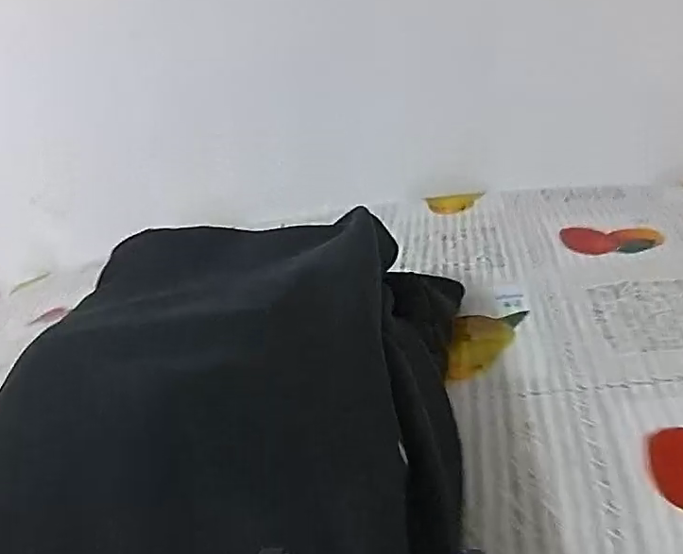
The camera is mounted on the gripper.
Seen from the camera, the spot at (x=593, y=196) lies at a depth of 19.7 in.
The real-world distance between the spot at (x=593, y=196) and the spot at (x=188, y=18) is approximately 16.5 in.
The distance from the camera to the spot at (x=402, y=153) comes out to 21.9 in.
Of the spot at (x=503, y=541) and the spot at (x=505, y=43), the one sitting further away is the spot at (x=505, y=43).
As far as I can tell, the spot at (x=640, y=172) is 20.3 in from the camera.
